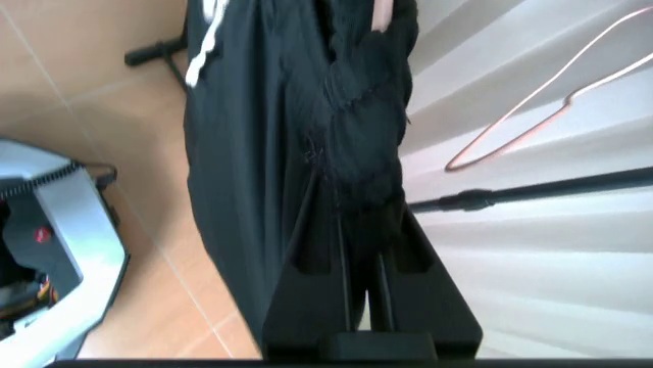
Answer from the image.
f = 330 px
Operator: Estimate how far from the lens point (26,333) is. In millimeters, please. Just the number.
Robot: 671
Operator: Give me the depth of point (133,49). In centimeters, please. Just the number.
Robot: 101.3
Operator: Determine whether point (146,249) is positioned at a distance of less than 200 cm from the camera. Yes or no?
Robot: yes
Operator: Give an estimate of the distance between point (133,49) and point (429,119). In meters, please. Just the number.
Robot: 0.950
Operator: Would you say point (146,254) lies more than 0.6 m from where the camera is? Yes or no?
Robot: yes
